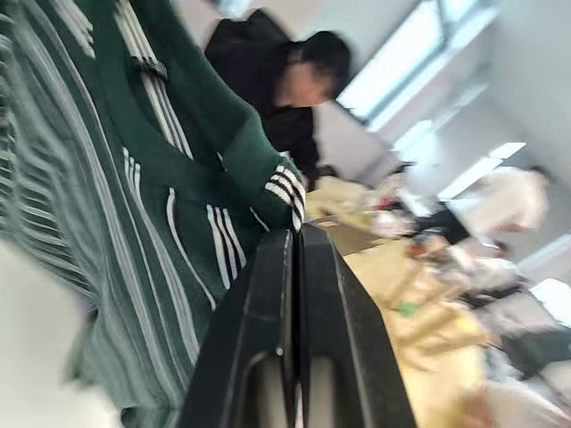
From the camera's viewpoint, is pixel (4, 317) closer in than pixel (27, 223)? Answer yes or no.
No.
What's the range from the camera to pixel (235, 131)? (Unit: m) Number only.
0.111
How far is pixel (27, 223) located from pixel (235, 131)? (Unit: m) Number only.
0.210
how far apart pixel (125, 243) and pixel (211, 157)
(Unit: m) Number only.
0.067
